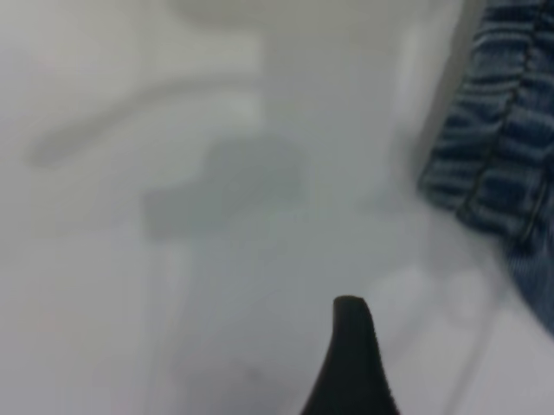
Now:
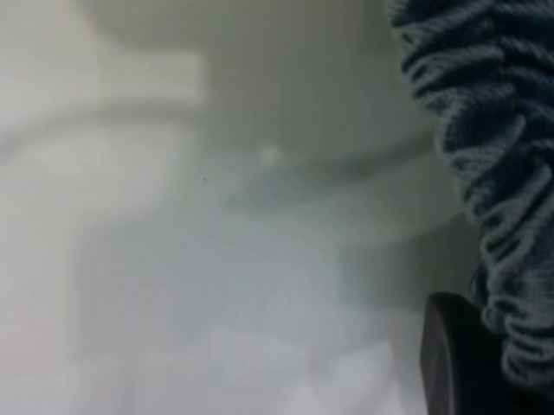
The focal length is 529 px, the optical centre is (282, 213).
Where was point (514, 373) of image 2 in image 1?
on the gripper
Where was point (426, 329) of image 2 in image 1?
on the gripper
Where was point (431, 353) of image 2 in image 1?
on the gripper
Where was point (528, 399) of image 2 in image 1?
on the gripper
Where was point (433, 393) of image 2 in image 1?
on the gripper
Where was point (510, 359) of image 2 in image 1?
on the gripper
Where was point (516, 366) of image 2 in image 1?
on the gripper
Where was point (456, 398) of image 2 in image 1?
on the gripper
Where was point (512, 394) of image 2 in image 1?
on the gripper
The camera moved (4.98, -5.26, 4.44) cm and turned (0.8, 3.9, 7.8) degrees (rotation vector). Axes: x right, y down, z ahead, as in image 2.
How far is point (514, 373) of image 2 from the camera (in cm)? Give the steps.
Same point in image 1: it moves with the camera, so can't triangulate
Depth by eye ≈ 9.6 cm
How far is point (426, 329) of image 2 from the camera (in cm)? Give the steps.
Same point in image 1: it moves with the camera, so can't triangulate
Depth by eye ≈ 12.9 cm
